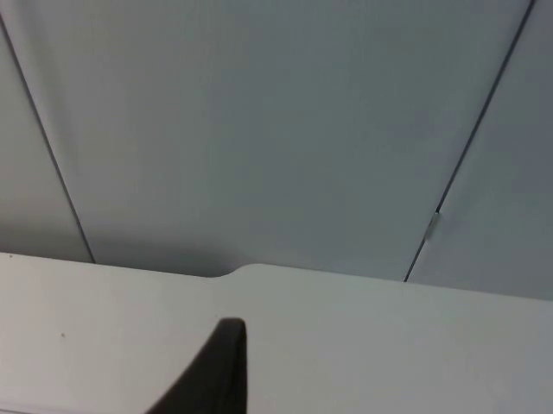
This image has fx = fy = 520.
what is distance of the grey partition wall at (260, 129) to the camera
It's 0.488 meters away.
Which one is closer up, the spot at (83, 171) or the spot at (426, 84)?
The spot at (426, 84) sits closer.
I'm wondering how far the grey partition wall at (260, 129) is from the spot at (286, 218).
Straight line: 0.132 meters.
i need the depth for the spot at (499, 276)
Depth: 0.621 meters.
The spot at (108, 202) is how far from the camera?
0.607 meters from the camera.
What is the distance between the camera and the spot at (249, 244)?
0.638 meters.
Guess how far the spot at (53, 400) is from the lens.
Around 0.538 meters.
